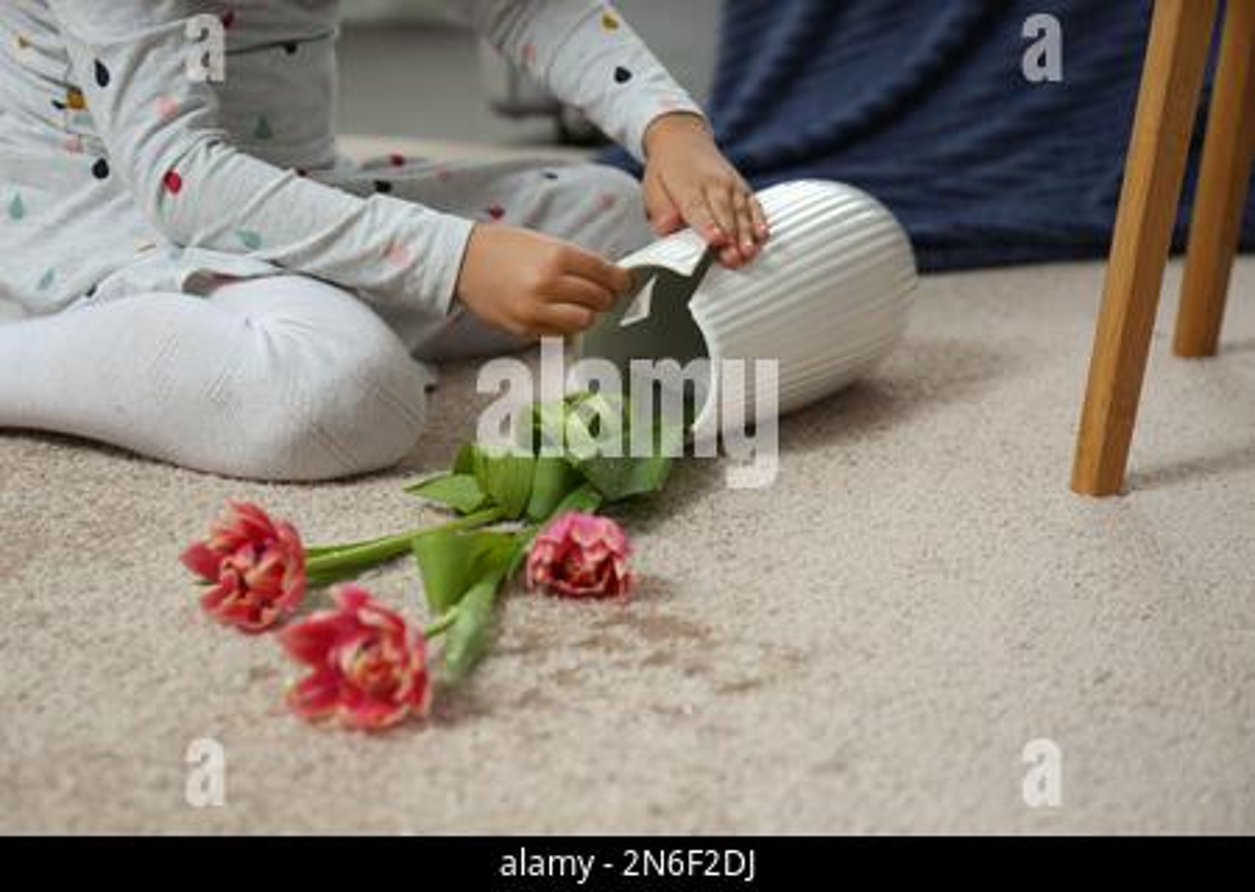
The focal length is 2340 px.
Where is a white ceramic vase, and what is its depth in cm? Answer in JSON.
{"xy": [771, 299], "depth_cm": 126.4}
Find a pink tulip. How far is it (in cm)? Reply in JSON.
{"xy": [358, 664], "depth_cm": 97.9}
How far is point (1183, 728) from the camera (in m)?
1.007
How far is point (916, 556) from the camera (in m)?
1.154
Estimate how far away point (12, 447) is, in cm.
127.7
